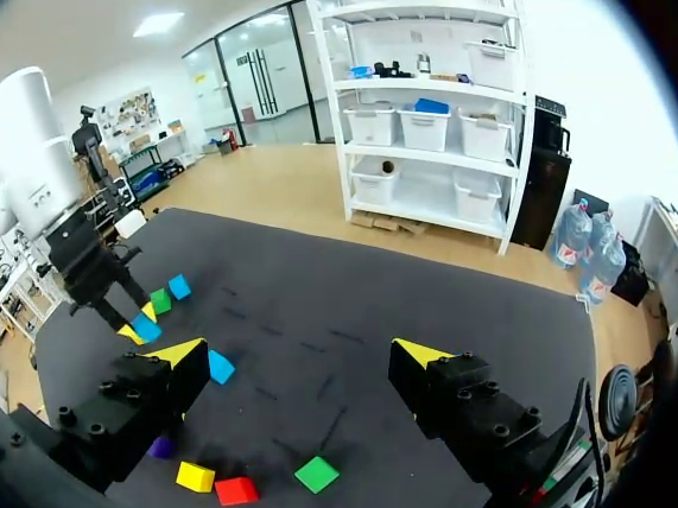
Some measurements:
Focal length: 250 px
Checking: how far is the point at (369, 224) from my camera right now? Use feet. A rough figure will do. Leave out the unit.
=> 6
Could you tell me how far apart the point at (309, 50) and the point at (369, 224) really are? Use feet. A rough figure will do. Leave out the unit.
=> 8
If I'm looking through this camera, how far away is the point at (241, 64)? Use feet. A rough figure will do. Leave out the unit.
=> 9
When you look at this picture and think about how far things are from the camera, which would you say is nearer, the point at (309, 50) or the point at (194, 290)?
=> point at (194, 290)
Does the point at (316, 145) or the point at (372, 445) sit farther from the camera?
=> point at (316, 145)
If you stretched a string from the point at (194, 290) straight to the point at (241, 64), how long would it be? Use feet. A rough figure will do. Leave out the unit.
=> 13
